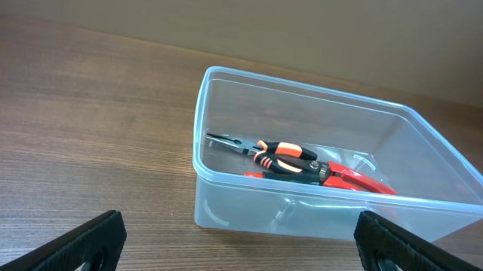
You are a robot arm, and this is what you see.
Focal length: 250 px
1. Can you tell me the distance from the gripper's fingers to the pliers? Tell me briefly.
Distance from the claw tips to the pliers is estimated at 10.4 in.
